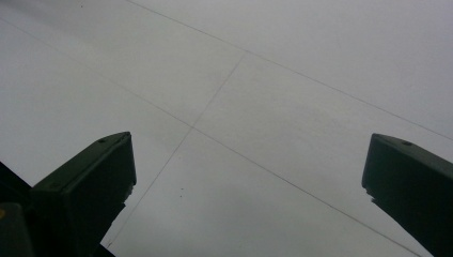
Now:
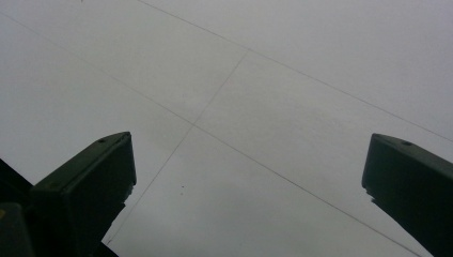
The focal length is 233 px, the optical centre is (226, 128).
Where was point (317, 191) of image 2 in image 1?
[317, 191]
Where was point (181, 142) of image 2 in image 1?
[180, 145]
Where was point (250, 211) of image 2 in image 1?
[249, 212]
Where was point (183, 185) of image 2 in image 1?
[182, 187]
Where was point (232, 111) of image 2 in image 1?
[231, 113]
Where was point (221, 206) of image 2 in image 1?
[221, 207]
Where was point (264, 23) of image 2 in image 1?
[262, 24]
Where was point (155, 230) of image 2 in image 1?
[155, 232]
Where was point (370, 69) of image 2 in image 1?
[369, 68]
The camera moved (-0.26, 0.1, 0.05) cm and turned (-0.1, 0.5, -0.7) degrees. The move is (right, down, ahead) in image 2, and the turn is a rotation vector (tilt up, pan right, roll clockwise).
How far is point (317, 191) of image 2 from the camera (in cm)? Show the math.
In image 1: (317, 191)
Lens distortion: small
Corrected for the turn = (317, 191) rotated by (0.1, -0.5, 0.7) degrees = (314, 191)
Disparity in x = 314 - 317 = -3 px, too small to triangulate
Depth ≈ 17.2 cm
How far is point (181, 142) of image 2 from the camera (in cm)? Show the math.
In image 1: (180, 145)
Lens distortion: small
Corrected for the turn = (180, 145) rotated by (0.1, -0.5, 0.7) degrees = (178, 144)
Disparity in x = 178 - 181 = -3 px, too small to triangulate
Depth ≈ 19.1 cm
